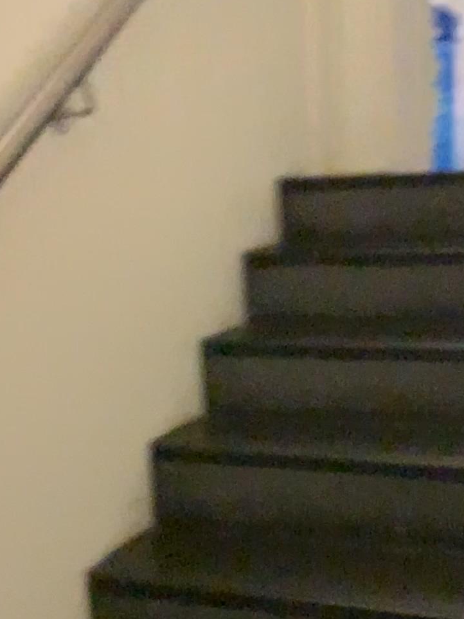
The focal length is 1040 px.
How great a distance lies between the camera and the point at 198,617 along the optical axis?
1.76 meters

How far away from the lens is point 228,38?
2611 millimetres

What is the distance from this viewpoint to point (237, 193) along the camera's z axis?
266cm

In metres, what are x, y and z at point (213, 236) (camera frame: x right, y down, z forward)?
(-0.04, -0.17, 2.52)

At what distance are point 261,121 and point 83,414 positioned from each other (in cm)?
122

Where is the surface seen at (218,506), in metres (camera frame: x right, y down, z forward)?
(-0.03, 0.38, 2.00)

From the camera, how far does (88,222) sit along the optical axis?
1.92 metres

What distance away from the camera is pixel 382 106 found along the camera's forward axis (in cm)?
292

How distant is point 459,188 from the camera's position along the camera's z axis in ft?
8.53

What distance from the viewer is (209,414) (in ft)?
7.47

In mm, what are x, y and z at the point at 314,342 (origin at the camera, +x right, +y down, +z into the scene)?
(187, 75, 2352)

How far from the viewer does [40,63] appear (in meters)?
1.78

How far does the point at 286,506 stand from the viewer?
1954 millimetres
